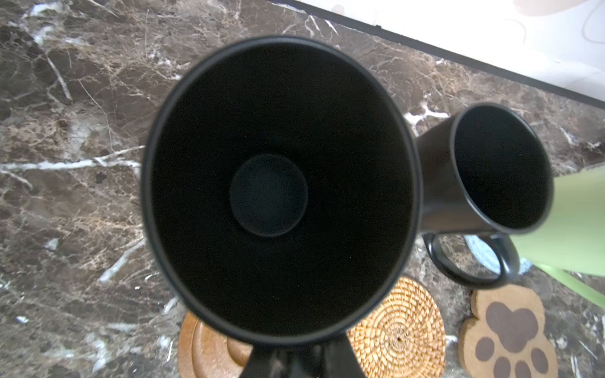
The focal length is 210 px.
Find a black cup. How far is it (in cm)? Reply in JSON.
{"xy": [484, 159], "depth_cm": 16.2}
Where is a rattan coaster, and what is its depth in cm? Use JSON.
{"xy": [398, 340], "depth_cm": 19.9}
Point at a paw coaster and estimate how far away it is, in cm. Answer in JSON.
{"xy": [505, 348], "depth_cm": 21.7}
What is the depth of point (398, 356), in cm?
19.6
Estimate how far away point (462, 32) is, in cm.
29.4
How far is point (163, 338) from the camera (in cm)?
16.7
